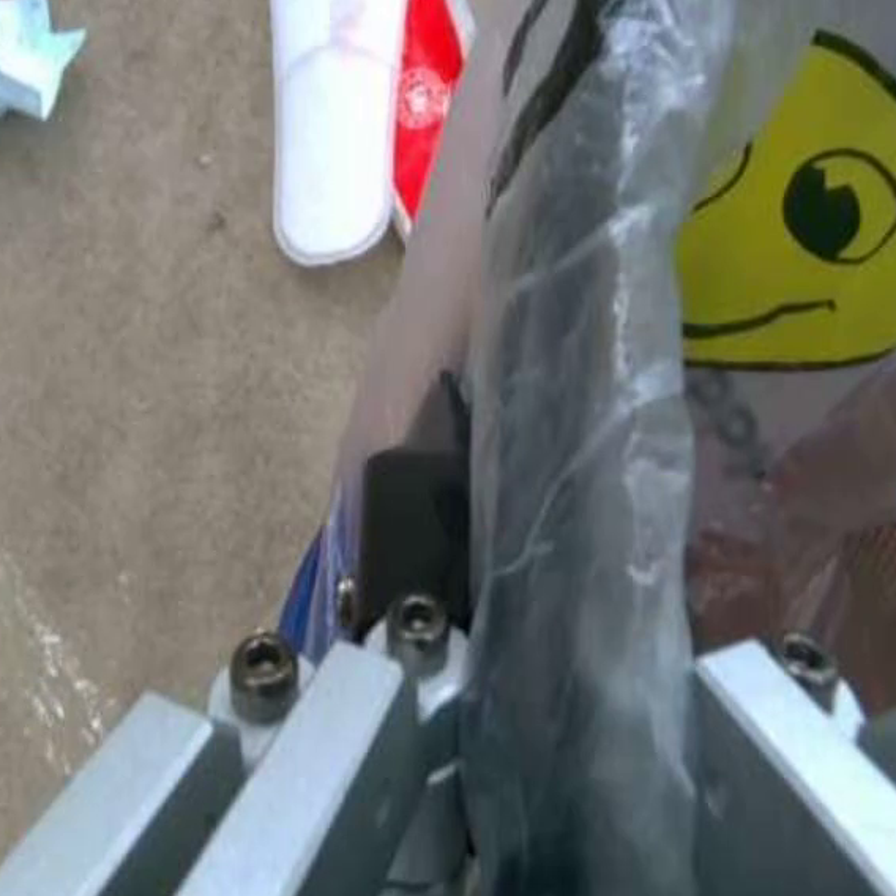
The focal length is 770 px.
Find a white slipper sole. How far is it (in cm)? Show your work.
Location: (335, 144)
Edges: (273, 68), (399, 68)
Size in the image = 399 - 273 = 126 px
Physical size ≈ 9.5 cm
Depth = focal length * physical size / size in the image = 770 * 9.5 / 126 = 58.1 cm
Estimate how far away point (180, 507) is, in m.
0.476
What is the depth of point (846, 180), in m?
0.140
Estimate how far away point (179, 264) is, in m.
0.523
